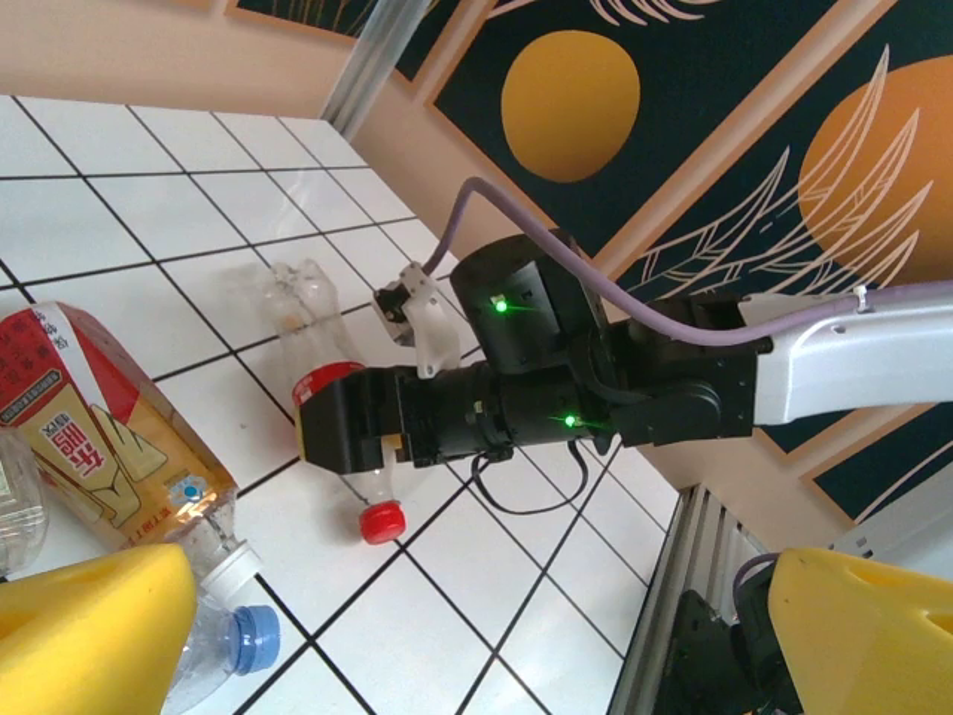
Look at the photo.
For avoiding the white cap near <243, 562>, which lateral direction is correct for the gripper?
Right
In the camera image, which side of the hand is the blue cap near <253, 629> on: right or left?
Left
